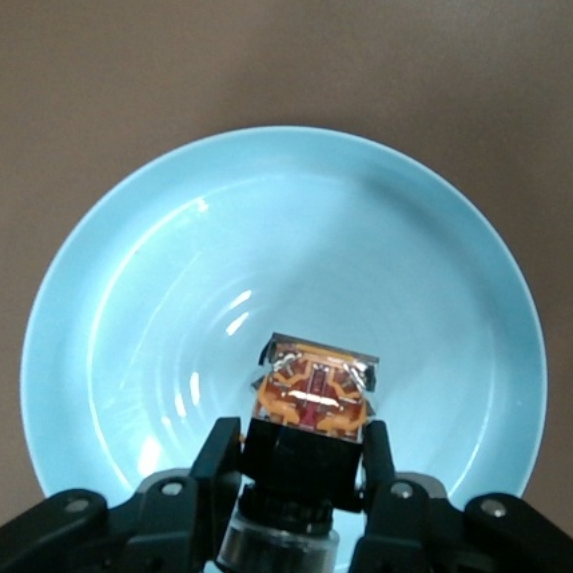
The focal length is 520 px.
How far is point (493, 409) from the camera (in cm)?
19.6
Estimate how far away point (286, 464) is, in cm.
13.8
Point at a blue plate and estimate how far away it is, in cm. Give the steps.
Position in the image: (314, 234)
Opposite edges: (31, 316), (536, 316)
Size in the image = 536 - 31 = 505 px
True size ≈ 17.6 cm
Depth = focal length × true size / size in the image = 520 × 17.6 / 505 = 18.1 cm
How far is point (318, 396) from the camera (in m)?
0.144
